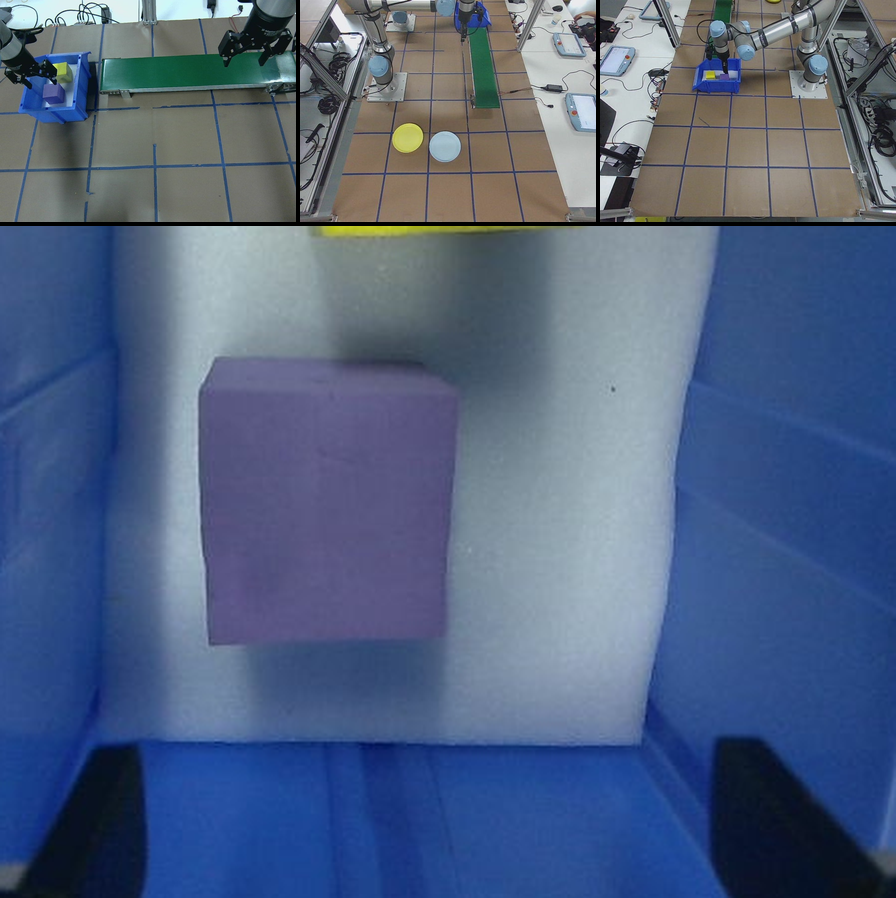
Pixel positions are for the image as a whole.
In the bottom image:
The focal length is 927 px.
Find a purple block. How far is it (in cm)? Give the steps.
Position in the image: (327, 529)
Endpoints: (201, 502), (452, 502)
Size in pixels = 452 - 201 = 251 px
True size ≈ 5.7 cm
Depth = focal length · true size / size in pixels = 927 · 5.7 / 251 = 21.1 cm
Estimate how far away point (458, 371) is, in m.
0.271
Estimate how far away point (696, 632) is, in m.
0.269
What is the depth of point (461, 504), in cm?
27.8
